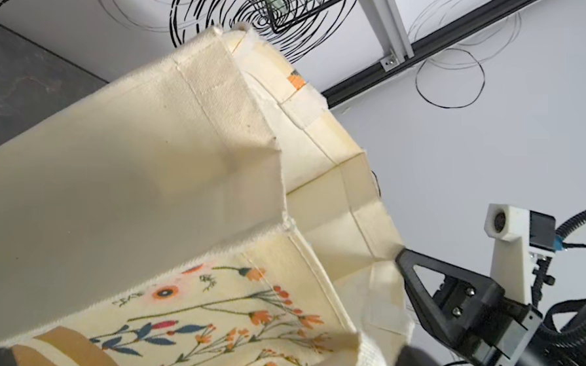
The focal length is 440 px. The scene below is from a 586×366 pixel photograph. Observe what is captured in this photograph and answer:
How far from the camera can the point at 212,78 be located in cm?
20.4

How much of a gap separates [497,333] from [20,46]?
577mm

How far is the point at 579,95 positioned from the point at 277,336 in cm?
79.6

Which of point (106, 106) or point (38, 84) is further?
point (38, 84)

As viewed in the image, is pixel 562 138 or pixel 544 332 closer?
pixel 544 332

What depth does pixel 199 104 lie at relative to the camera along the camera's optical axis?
0.21 meters

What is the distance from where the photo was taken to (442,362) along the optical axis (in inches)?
33.44

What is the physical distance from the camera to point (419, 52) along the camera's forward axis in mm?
920

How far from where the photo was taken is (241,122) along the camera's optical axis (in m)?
0.21

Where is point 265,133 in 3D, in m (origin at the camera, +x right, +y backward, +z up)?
(-0.014, -0.209, 0.022)

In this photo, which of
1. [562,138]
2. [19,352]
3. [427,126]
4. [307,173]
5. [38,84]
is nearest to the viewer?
[19,352]

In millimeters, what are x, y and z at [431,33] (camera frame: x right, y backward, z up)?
(266, -910, 283)

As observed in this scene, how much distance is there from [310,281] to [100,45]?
550mm

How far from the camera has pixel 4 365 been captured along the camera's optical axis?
85mm

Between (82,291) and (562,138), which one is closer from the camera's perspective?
(82,291)

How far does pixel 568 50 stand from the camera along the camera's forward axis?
84.5 cm

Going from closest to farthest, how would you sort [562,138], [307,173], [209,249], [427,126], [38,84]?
[209,249]
[307,173]
[38,84]
[562,138]
[427,126]

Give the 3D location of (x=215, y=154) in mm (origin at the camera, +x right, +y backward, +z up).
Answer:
(-39, -213, 13)

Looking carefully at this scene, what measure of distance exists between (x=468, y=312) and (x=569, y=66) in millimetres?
592

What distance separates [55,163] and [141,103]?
6.2 centimetres

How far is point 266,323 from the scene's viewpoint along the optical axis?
0.728ft

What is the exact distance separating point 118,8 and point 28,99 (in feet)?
0.59

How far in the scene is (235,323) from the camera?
21.9cm
